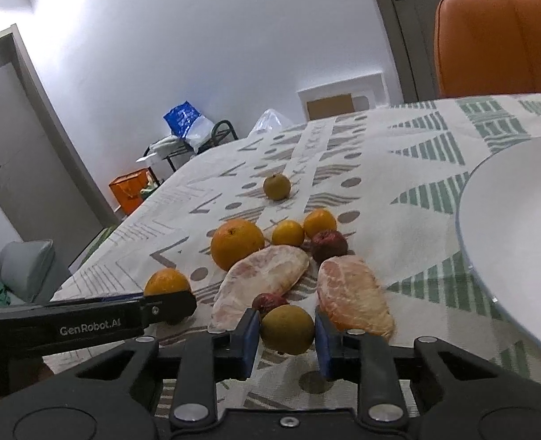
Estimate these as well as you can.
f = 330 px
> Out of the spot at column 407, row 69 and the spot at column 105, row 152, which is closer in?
I'd say the spot at column 407, row 69.
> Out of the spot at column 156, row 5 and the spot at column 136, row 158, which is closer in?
I'd say the spot at column 156, row 5.
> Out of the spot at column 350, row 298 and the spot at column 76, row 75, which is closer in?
I'd say the spot at column 350, row 298.
